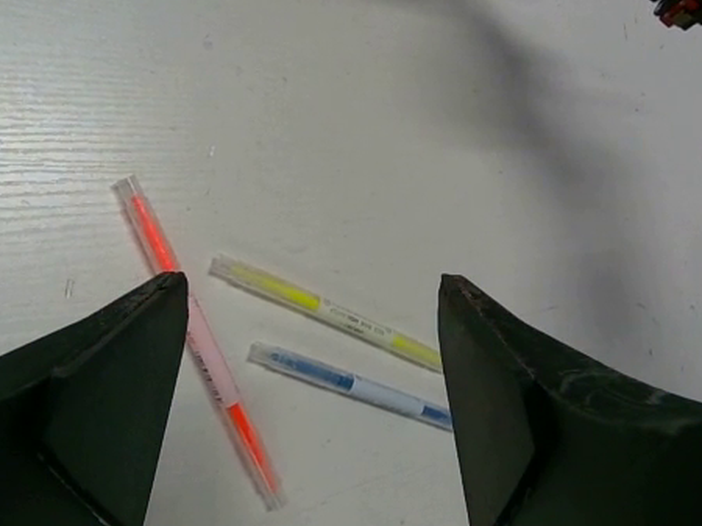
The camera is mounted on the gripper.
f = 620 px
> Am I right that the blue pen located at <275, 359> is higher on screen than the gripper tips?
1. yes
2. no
2
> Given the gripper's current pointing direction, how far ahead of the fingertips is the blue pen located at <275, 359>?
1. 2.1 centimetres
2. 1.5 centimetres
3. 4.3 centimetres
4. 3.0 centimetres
3
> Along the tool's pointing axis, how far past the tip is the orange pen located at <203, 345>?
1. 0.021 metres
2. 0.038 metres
2
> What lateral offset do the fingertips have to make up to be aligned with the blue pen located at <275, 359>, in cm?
left by 2.0 centimetres
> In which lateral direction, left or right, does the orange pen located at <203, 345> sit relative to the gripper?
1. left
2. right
1
